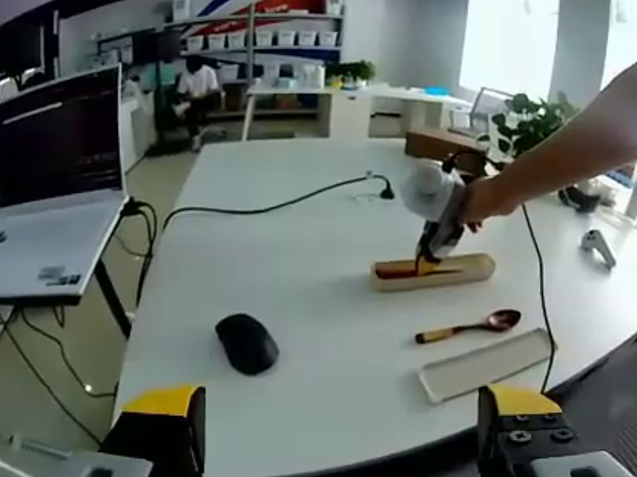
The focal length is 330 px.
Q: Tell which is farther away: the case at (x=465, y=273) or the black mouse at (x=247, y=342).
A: case
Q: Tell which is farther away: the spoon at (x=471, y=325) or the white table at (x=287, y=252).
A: white table
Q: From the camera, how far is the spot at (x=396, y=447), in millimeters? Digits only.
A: 294
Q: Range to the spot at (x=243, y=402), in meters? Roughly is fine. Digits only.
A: 0.34
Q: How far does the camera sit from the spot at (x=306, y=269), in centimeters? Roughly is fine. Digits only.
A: 57
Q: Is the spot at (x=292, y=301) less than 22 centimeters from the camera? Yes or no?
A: No.
